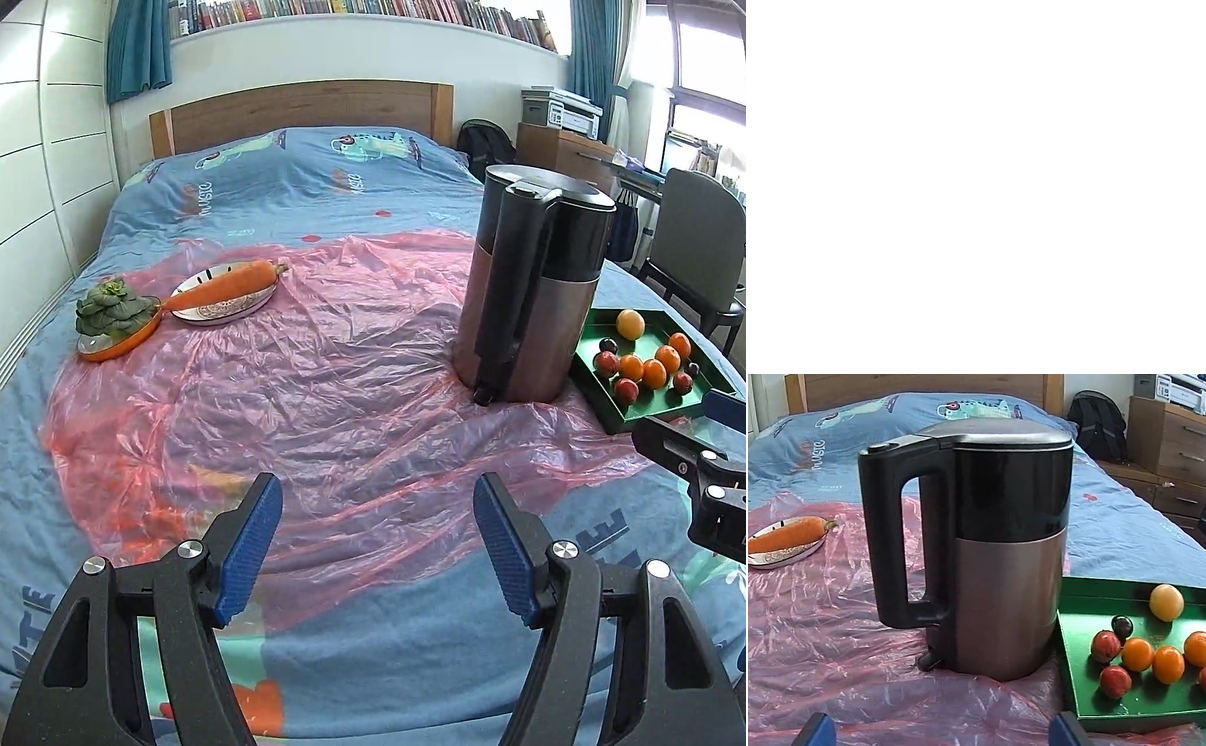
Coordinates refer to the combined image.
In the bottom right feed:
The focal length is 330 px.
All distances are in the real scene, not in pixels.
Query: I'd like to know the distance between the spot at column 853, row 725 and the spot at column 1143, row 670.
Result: 30.2 centimeters.
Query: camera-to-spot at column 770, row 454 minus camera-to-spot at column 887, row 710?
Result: 85.7 centimeters.
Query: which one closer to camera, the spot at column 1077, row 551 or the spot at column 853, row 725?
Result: The spot at column 853, row 725.
